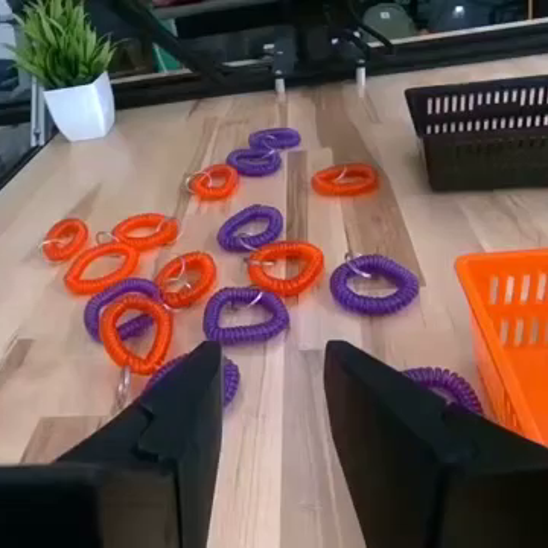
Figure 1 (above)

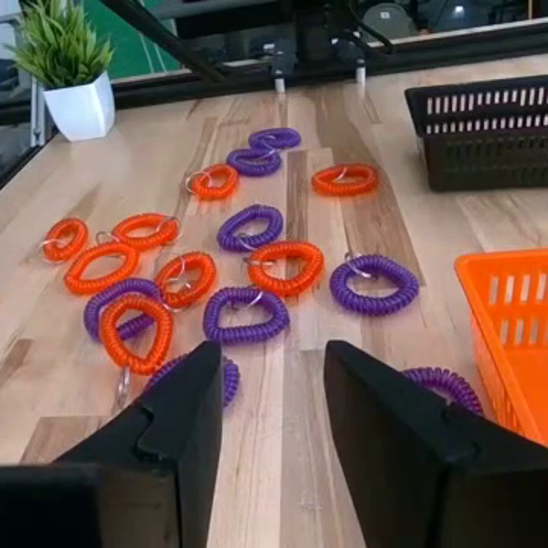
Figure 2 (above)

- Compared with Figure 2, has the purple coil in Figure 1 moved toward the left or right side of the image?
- left
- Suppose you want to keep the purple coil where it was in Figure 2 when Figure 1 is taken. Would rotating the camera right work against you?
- yes
